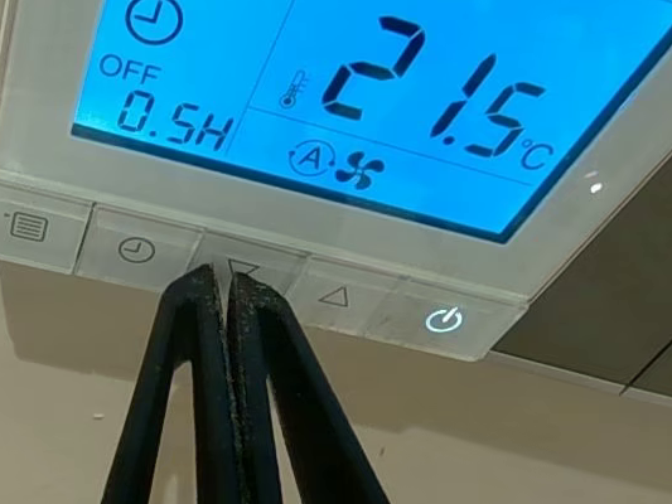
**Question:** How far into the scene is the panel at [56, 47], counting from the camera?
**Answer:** Approximately 3.9 inches.

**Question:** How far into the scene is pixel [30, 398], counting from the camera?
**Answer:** Approximately 6.6 inches.

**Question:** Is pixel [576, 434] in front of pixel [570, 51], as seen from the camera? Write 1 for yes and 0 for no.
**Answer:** 0

